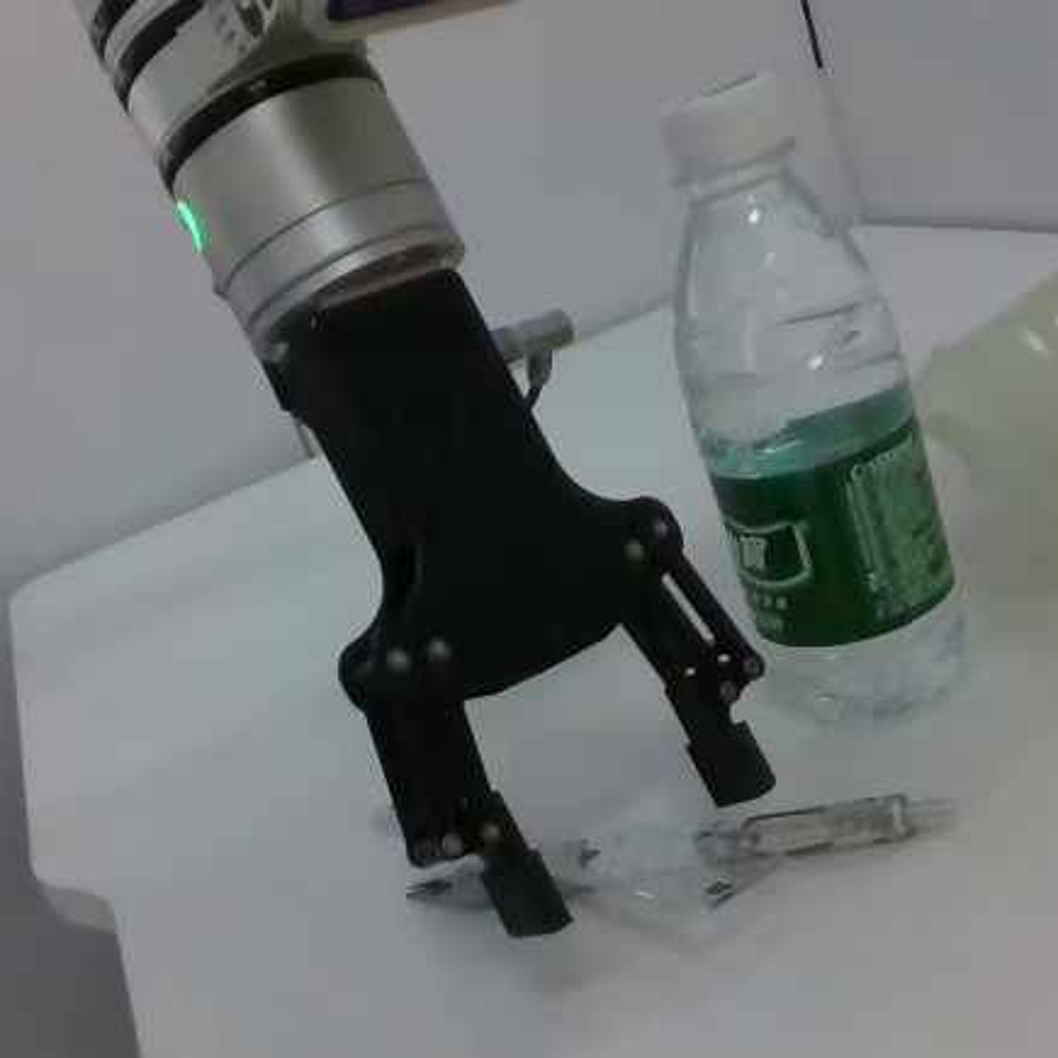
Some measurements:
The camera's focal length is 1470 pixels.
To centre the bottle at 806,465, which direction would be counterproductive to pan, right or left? left
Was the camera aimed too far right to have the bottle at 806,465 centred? no
